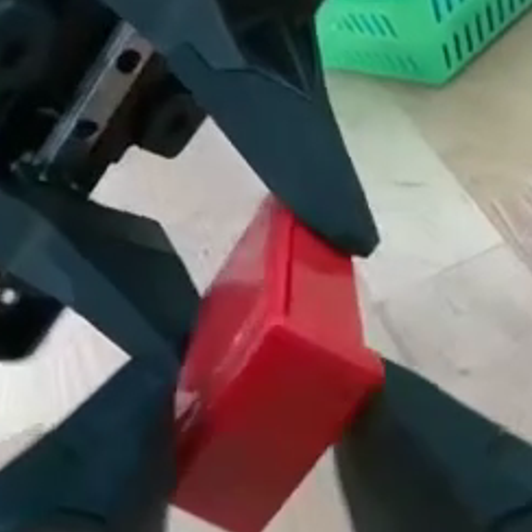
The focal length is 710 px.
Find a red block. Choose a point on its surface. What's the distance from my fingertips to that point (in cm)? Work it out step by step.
Where the fingertips would meet: pixel (247, 365), depth ≈ 11.0 cm
Red block: pixel (280, 369), depth ≈ 8.6 cm
Forward = object depth − fingertip depth = 8.6 − 11.0 = -2.4 cm
Right of the fingertips ≈ 0.2 cm
Down from the fingertips ≈ -0.4 cm
Straight-line distance = √(forward² + right² + down²) = √((-2.4)² + 0.2² + (-0.4)²) = 2.4 cm
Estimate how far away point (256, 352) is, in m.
0.085
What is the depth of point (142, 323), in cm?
13.3
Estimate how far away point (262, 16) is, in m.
0.143
